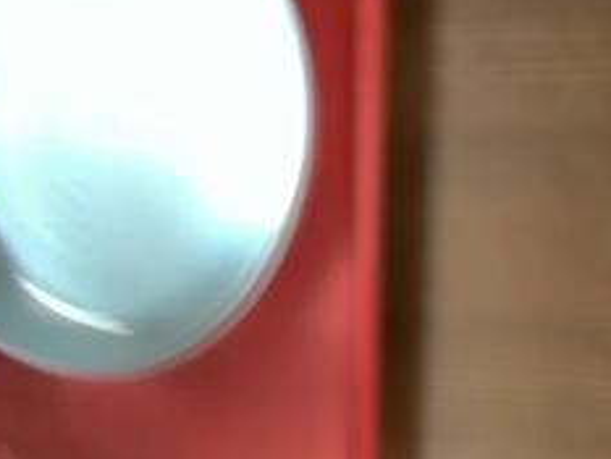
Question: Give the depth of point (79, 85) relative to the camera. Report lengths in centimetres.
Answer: 33.9

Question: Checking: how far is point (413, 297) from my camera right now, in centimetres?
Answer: 28.3

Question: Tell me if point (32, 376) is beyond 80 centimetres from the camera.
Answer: No.

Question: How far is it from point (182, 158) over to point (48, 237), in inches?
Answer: 2.7

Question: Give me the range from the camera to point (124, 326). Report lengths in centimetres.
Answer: 33.1

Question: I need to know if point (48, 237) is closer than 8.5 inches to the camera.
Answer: No.

